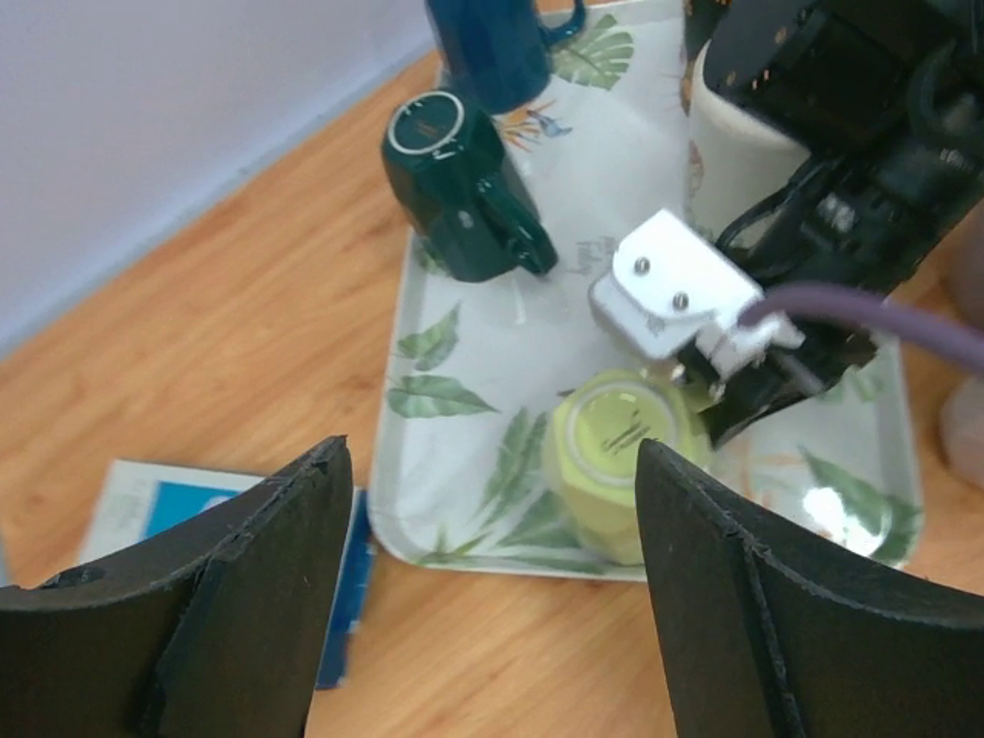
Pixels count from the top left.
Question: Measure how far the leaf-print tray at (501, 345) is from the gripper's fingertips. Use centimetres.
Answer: Around 30.0 cm

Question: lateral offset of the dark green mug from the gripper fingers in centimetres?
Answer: Left 2.4 cm

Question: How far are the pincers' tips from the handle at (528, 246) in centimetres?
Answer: Around 27.9 cm

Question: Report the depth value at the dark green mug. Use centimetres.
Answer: Around 39.1 cm

